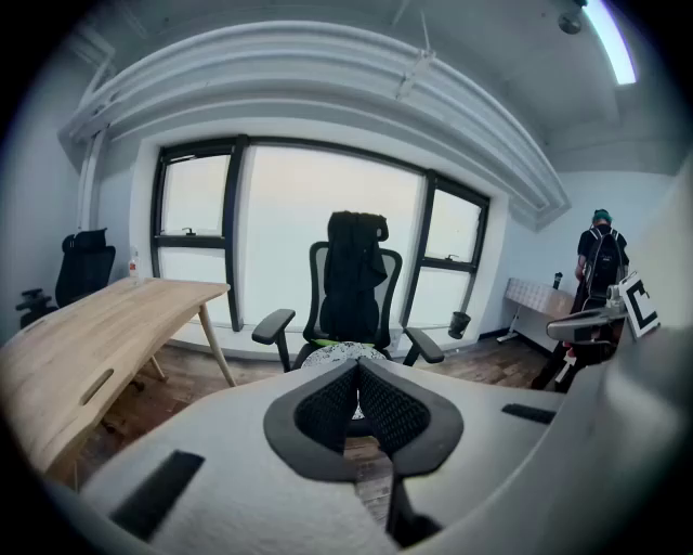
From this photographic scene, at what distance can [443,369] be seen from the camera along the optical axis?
1330 mm

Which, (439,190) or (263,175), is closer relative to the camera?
(263,175)

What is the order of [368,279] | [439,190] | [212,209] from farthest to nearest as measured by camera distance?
[439,190], [212,209], [368,279]

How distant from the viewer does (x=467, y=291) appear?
183.6cm

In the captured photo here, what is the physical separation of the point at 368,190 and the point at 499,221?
1556 mm

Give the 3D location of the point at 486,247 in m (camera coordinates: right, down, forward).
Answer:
(1.628, -0.371, 1.643)

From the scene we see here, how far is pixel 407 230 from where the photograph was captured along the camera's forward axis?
59.63 inches

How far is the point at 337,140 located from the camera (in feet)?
3.667

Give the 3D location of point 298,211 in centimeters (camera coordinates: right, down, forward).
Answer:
(-44.7, -55.7, 128.5)

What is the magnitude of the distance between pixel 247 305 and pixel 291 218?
0.903m

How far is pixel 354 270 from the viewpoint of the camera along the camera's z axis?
0.869 metres

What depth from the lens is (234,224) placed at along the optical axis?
1148 mm

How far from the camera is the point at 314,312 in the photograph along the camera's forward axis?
2.805 ft

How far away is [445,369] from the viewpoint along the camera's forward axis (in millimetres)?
1326

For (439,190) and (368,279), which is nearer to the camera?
(368,279)

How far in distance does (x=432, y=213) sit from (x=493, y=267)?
0.980m

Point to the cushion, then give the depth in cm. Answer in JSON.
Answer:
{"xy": [330, 351], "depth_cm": 76.7}

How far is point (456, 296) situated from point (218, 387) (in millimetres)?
2488
